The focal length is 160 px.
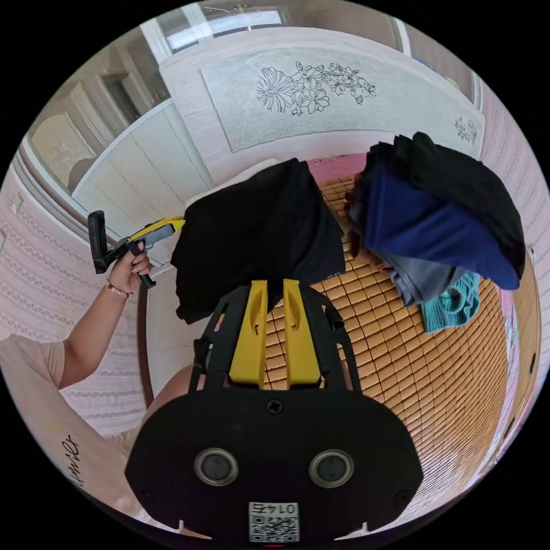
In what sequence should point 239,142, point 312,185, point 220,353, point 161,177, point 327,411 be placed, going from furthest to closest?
point 161,177 → point 239,142 → point 312,185 → point 220,353 → point 327,411

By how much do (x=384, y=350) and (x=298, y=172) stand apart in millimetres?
408

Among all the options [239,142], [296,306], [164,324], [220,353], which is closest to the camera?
[220,353]

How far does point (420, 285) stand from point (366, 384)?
8.63 inches

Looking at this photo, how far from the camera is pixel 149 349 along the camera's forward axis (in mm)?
945

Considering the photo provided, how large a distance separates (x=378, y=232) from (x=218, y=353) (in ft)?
0.853

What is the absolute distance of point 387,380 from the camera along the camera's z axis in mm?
252

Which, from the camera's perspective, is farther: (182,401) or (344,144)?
(344,144)

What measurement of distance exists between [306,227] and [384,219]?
0.127 meters

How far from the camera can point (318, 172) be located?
1.551 feet

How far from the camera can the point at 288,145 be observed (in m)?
0.448

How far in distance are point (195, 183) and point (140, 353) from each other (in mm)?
1235

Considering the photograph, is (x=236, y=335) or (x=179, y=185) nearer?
(x=236, y=335)

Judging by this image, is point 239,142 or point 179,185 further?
point 179,185

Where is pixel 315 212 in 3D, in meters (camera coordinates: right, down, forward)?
(0.069, -0.120, 0.264)

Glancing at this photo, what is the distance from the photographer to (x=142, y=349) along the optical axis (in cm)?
92.4

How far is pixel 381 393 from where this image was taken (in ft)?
0.803

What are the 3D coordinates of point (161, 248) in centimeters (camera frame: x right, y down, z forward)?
(-76.5, -21.8, 90.4)

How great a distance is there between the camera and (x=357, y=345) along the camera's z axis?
290 millimetres

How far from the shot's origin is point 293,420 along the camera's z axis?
4.0 cm

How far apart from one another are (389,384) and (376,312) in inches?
6.43

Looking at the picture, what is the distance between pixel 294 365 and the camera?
0.063 m

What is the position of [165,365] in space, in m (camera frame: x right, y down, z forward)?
(-0.769, 0.585, 0.873)
